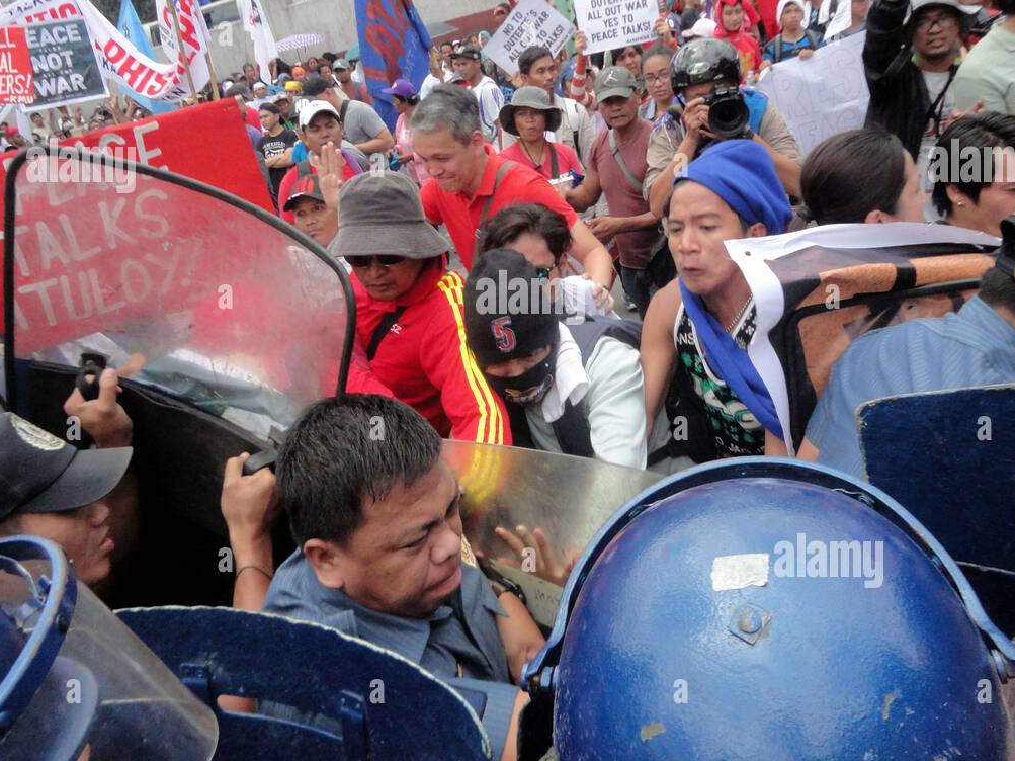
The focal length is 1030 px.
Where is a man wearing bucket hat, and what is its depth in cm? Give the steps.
Pixel: (413, 310)
Edge pixels: (358, 178), (474, 441)
Apparent span = sqrt((474 - 358)^2 + (441 - 178)^2) = 287 px
Physical span: about 59.8 cm
Depth = focal length * physical span / apparent span = 1030 * 59.8 / 287 = 214.6 cm
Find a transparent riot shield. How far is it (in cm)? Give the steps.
Pixel: (170, 288)
Edge pixels: (7, 220), (346, 362)
Apparent span = sqrt((346 - 7)^2 + (362 - 220)^2) = 368 px
Physical span: about 55.6 cm
Depth = focal length * physical span / apparent span = 1030 * 55.6 / 368 = 155.6 cm
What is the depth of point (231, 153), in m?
1.972
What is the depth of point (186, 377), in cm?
163.3
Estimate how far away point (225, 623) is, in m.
1.176
